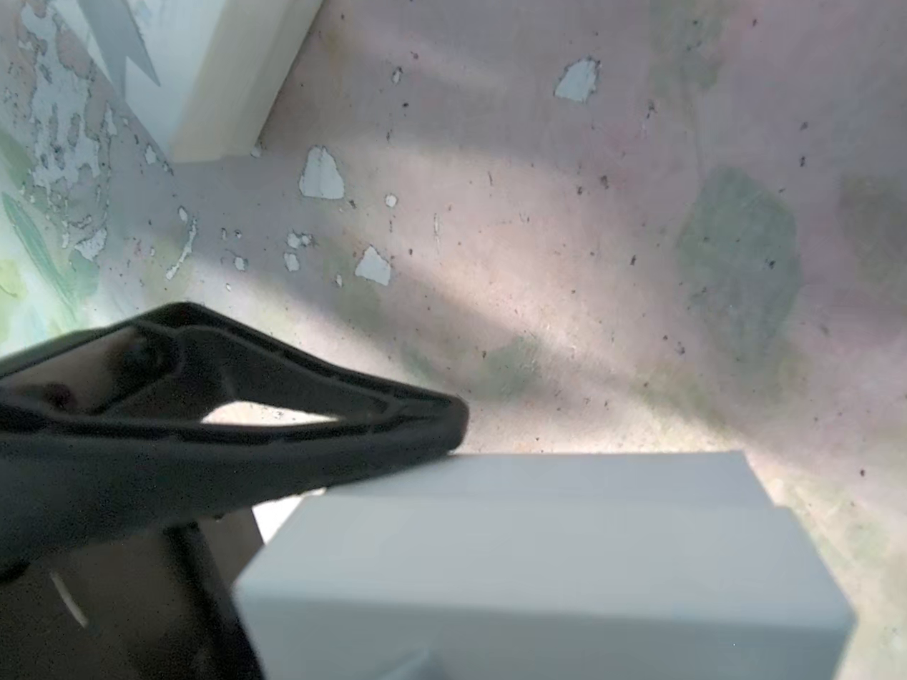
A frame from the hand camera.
I can touch the box seen at (223,35) with my fingertips by moving eighty-six millimetres to the left, one hundred nine millimetres up and one hundred millimetres forward.
